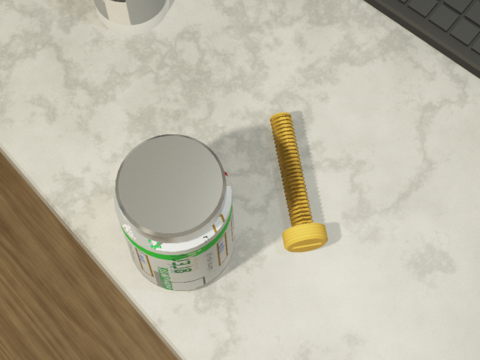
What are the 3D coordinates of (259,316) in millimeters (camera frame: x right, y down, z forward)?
(13, 93, 772)

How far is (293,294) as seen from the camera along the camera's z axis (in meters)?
0.78

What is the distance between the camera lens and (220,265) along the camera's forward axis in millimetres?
762

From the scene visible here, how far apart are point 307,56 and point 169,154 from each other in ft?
0.64

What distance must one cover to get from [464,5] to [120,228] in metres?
0.30

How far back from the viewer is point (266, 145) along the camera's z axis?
81.7 centimetres

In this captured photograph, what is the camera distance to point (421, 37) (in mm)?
842

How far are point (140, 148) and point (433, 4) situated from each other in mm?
274

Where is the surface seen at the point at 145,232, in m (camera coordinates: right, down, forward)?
(-0.056, 0.031, 0.675)

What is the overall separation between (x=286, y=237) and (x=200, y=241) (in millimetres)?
95

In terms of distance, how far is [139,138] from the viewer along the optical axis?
0.82 m

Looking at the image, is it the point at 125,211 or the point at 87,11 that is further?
the point at 87,11

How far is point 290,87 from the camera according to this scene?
834 millimetres

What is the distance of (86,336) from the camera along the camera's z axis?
1.66m

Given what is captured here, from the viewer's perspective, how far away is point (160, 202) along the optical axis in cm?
68.0

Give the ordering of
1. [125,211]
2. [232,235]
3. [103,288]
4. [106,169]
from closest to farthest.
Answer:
[125,211] < [232,235] < [106,169] < [103,288]

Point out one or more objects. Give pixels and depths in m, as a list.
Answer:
- bolt (295, 190): 0.780 m

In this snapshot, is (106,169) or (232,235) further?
(106,169)
